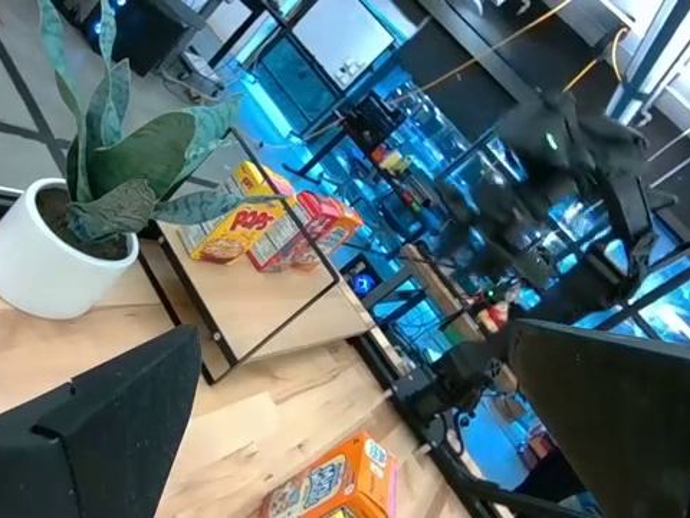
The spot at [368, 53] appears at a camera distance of 3.5 meters.
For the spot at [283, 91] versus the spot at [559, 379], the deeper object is the spot at [283, 91].
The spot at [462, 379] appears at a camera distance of 0.8 meters.
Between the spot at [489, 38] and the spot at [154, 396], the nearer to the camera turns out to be the spot at [154, 396].
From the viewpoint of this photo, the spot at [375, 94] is 3.5 meters away.
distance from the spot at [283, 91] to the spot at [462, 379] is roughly 3.3 meters
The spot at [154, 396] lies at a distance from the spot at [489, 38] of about 3.8 meters.
